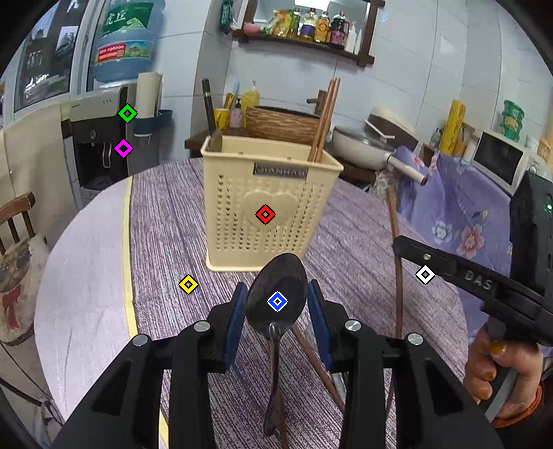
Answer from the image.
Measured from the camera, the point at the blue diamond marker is 10.4 cm away.
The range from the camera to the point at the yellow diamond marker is 23.6 cm.
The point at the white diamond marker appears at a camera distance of 33.5 cm.
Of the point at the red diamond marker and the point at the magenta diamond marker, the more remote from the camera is the point at the magenta diamond marker.
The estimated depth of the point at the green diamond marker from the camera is 50.2 cm.
